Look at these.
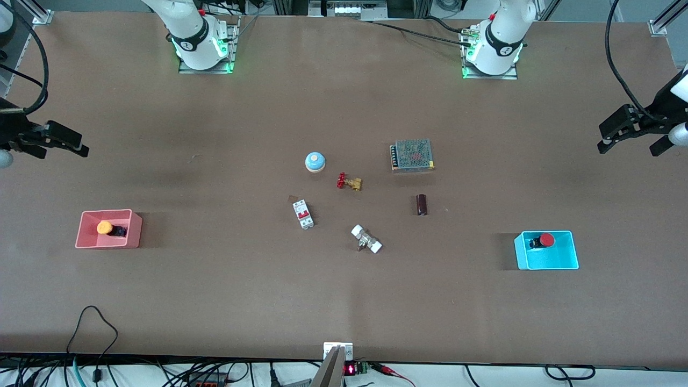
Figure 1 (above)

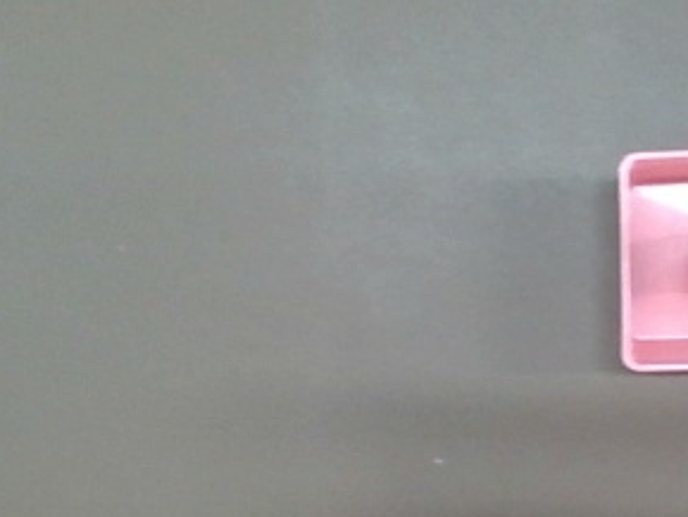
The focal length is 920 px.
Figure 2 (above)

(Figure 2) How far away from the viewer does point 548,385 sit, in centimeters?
53

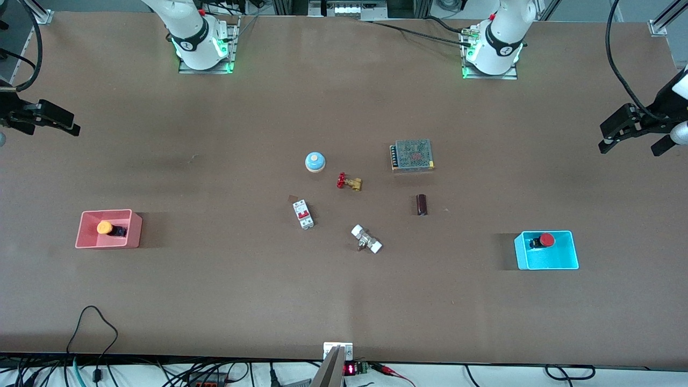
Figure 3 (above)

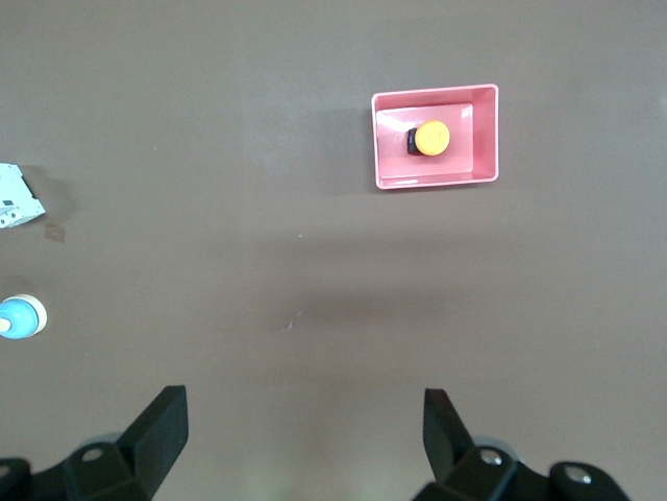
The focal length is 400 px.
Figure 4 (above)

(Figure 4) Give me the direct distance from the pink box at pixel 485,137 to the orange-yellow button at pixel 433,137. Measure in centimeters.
8

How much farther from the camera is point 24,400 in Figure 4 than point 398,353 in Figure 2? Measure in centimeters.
8

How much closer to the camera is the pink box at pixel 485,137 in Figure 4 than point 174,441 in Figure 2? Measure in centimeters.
8

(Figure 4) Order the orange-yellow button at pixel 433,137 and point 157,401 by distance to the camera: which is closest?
point 157,401

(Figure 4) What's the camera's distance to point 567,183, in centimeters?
54

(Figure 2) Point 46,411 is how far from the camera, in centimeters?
59

